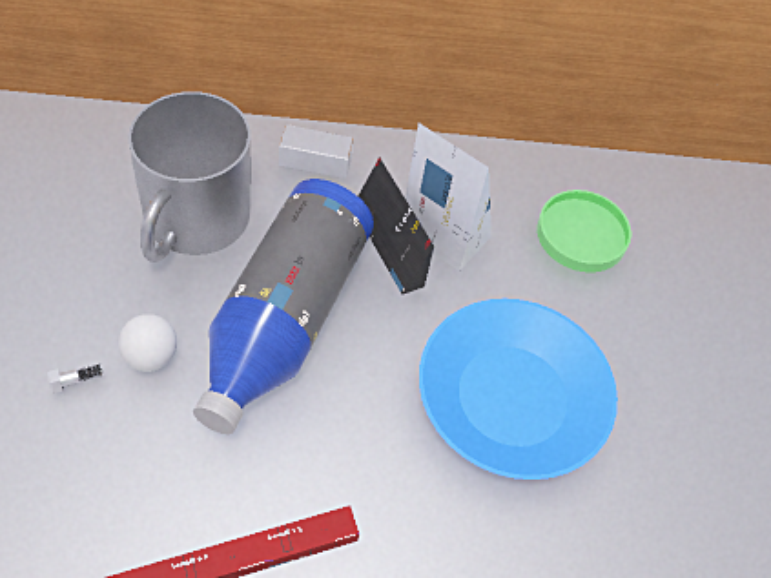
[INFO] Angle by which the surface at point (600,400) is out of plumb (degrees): 56
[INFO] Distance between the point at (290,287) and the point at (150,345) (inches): 4.0
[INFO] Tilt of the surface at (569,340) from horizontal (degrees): 34
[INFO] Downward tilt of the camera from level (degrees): 56
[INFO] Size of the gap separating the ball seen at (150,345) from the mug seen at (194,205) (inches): 1.6
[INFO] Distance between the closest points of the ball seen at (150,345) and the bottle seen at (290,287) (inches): 0.9
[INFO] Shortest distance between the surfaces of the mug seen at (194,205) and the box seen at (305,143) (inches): 1.5
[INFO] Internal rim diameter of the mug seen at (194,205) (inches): 3.2
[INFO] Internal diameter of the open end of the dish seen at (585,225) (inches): 2.8
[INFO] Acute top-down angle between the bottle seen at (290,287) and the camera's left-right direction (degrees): 68
